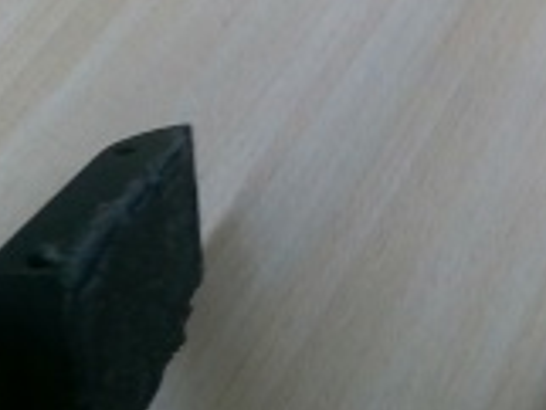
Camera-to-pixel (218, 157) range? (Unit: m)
~0.12 m
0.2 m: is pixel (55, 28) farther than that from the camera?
no
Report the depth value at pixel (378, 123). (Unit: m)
~0.12 m
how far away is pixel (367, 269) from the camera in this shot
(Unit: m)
~0.11 m
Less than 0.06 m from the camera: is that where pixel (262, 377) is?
no
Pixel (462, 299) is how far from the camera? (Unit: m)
~0.11 m
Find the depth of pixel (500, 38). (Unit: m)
~0.12 m
